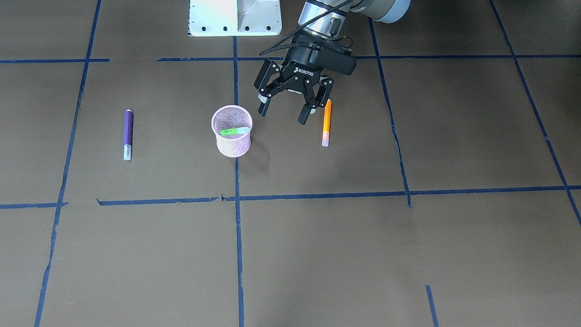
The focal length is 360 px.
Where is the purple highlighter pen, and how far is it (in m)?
(128, 114), 0.902 m
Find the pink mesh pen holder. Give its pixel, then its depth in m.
(231, 123), 0.896 m
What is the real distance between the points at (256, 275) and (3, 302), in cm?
50.9
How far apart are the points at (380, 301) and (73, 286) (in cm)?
63.5
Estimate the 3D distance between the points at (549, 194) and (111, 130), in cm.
107.3
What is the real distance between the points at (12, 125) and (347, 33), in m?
0.919
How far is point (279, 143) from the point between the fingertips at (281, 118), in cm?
18.2
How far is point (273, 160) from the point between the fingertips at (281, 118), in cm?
18.6
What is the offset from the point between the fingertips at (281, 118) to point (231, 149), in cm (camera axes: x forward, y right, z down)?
13.7, -11.1, 5.9
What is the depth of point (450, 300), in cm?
75.8
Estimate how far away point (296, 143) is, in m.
0.896
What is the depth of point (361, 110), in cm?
95.2
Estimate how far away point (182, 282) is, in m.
0.756
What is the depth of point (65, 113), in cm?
90.8
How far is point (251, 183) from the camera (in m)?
0.845
